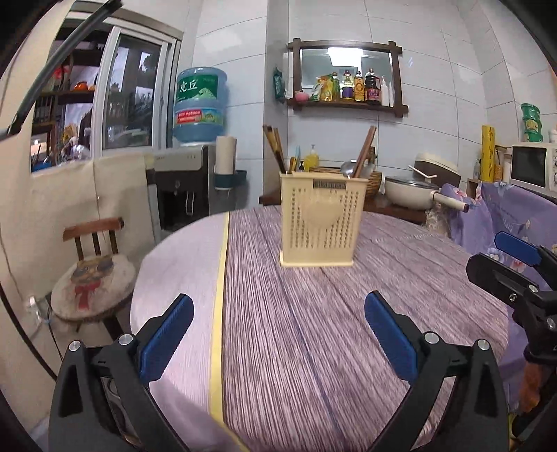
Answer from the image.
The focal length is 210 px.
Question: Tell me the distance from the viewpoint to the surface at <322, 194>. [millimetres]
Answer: It's 320 mm away.

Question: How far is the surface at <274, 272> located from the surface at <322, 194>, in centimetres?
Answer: Roughly 14.7 cm in a straight line.

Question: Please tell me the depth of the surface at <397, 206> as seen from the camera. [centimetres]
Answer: Approximately 87.5 cm.

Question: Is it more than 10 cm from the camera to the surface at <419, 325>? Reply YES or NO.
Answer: YES.

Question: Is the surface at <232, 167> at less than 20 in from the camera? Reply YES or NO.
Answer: NO.

